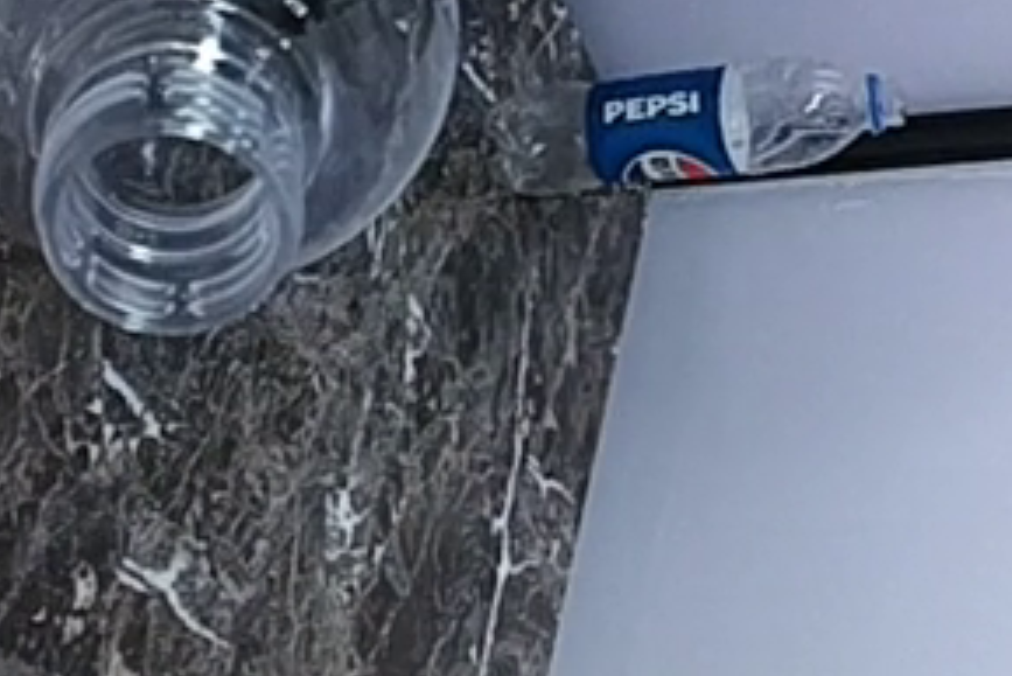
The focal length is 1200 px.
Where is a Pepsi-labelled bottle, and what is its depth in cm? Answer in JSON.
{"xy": [768, 117], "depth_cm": 61.5}
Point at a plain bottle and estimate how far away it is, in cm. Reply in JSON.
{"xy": [187, 15], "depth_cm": 11.9}
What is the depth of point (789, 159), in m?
0.63
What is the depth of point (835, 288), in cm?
85.2
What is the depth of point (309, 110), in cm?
12.8
